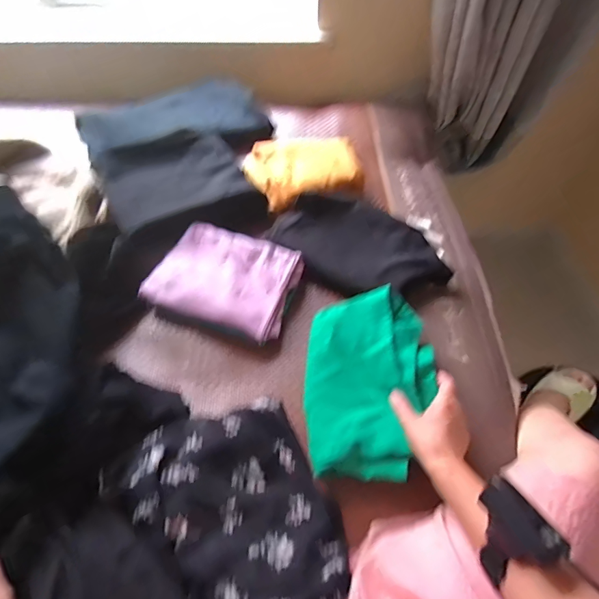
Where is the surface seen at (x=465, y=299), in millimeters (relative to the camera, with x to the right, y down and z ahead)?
(272, -1, 681)

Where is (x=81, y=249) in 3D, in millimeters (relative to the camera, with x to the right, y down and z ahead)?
(-364, -83, 691)

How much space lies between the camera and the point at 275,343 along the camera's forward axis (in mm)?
651

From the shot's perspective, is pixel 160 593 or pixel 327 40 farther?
pixel 327 40

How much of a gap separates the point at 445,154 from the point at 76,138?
2.998ft

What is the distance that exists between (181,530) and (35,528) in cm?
14.0

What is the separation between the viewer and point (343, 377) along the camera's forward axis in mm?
578

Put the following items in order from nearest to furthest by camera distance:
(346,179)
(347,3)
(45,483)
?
(45,483)
(346,179)
(347,3)

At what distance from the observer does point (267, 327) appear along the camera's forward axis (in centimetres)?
62.5

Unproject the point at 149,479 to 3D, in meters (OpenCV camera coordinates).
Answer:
(-0.166, 0.199, 0.459)

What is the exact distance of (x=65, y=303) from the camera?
21.18 inches

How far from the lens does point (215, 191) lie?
75.3 cm

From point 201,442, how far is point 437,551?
278mm

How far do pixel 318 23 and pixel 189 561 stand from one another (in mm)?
1063

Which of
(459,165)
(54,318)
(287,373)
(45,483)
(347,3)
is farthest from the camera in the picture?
(459,165)

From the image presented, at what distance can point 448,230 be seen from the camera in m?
0.800

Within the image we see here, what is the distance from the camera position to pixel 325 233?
727mm

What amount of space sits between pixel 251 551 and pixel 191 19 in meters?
1.211

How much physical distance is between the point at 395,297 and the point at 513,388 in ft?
0.766

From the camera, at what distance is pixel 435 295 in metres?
0.692

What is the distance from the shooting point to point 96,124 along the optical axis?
0.865m

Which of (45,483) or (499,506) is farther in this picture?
(45,483)
